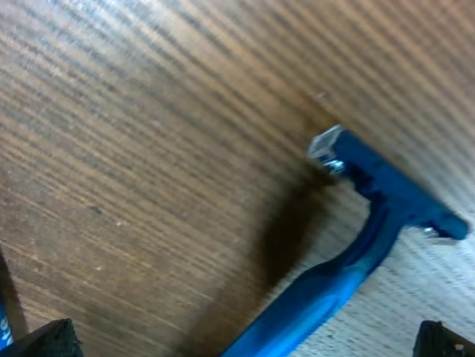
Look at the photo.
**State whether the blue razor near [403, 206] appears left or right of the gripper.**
Right

